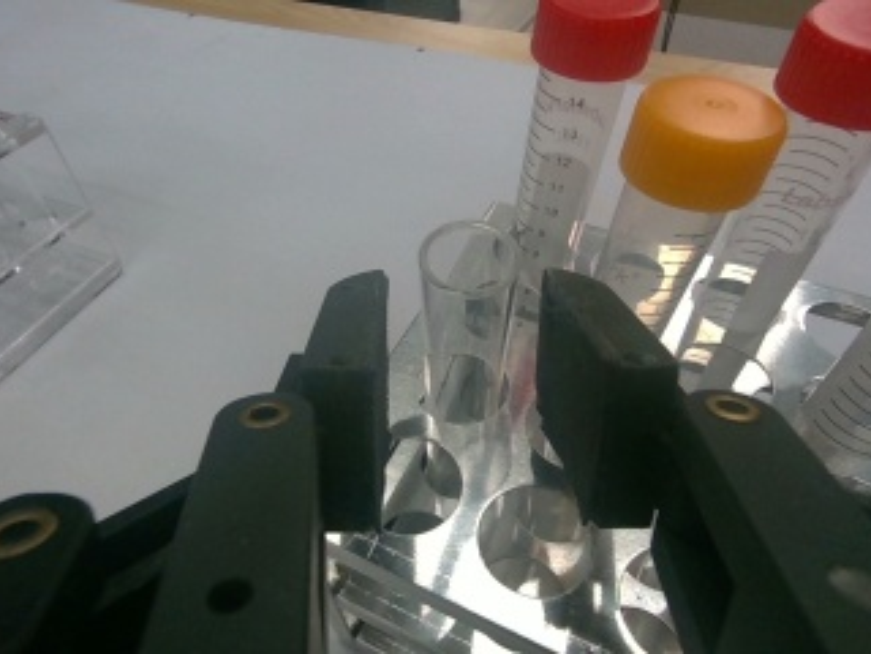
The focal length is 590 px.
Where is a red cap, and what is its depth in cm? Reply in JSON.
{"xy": [592, 42], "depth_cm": 9.8}
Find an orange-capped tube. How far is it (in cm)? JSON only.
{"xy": [709, 126], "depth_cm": 8.0}
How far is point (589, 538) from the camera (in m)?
0.09
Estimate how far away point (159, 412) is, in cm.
20.6
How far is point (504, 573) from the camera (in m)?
0.09
